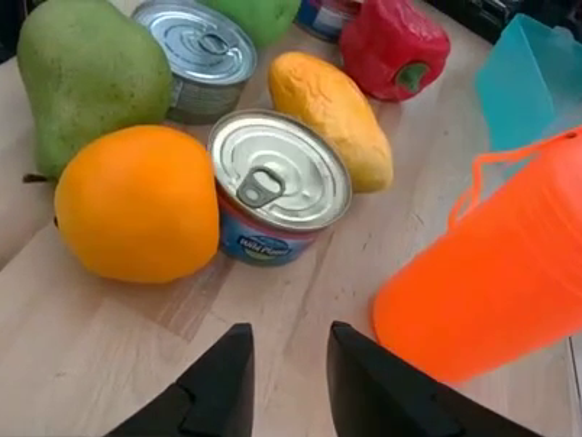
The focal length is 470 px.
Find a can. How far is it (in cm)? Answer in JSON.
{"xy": [280, 171], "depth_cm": 25.9}
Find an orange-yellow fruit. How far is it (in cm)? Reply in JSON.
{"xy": [135, 200], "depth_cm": 18.7}
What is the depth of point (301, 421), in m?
0.230
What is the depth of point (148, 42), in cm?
23.5
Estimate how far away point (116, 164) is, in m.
0.190
